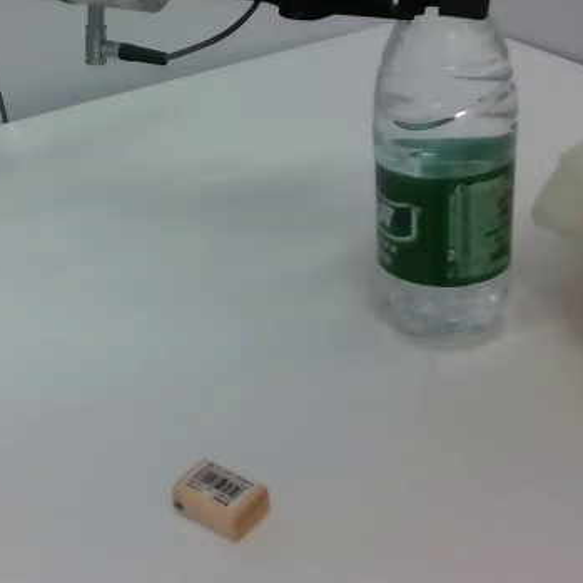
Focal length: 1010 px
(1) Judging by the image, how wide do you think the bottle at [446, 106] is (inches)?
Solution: 2.3 in
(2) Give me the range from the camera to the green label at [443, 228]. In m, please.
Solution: 0.446 m
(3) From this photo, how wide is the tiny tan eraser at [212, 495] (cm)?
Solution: 2.2 cm
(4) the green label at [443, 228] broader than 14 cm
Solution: nope
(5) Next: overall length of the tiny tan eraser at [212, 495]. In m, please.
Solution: 0.035 m
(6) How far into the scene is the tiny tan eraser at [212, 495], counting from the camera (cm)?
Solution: 39.0 cm
